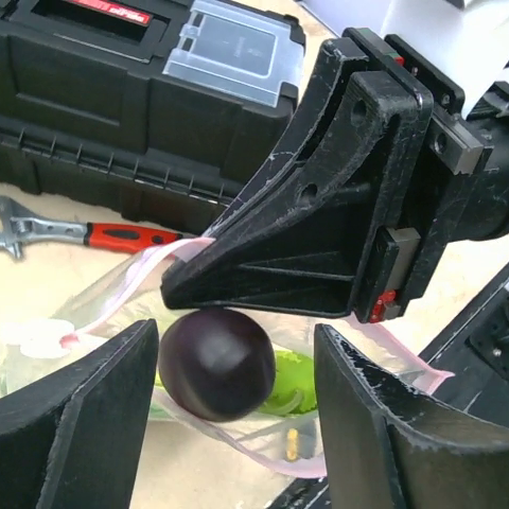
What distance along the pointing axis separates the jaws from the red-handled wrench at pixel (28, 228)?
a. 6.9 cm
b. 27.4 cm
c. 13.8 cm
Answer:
b
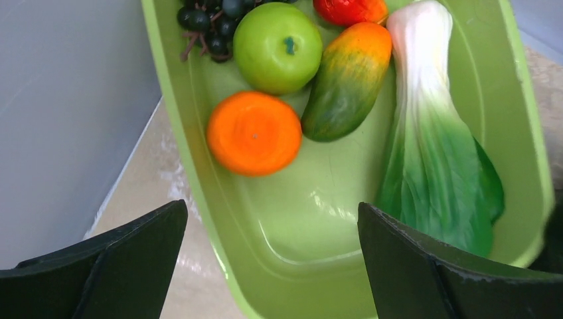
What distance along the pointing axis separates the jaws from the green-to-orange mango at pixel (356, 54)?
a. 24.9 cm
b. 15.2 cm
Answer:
b
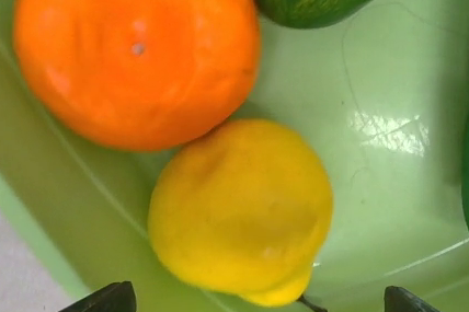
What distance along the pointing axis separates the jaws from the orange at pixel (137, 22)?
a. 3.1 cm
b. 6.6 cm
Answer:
b
